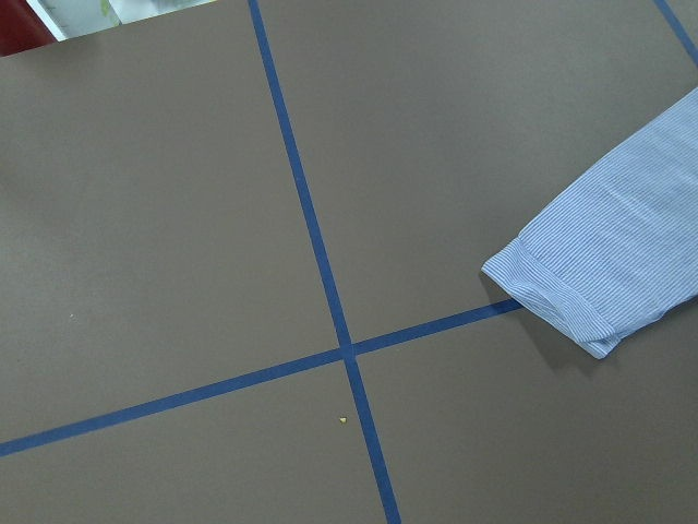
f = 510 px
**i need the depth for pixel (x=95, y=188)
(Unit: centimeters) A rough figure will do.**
Roughly 48 cm.

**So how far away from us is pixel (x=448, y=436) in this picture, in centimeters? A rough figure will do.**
Maybe 39 cm.

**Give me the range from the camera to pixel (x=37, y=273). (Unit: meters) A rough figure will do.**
Maybe 0.45 m.

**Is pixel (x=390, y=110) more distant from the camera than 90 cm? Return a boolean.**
False

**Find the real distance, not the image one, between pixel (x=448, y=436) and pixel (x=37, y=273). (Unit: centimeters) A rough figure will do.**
The distance is about 38 cm.

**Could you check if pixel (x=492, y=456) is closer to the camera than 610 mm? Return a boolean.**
True

